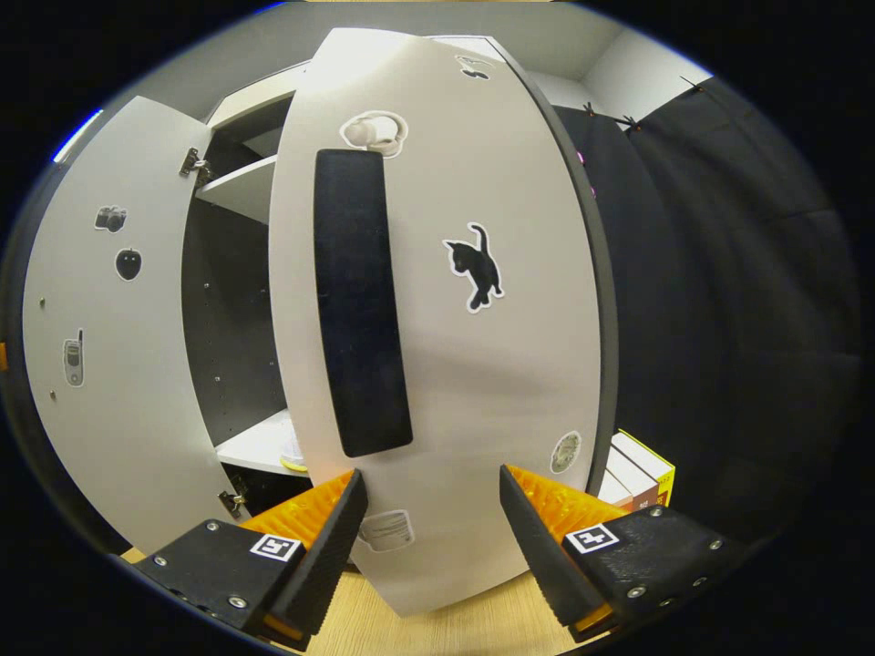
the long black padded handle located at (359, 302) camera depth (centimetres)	12.6
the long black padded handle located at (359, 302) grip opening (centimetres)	3.5
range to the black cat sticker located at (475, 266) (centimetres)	15.8
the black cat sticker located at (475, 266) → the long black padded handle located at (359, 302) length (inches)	2.8
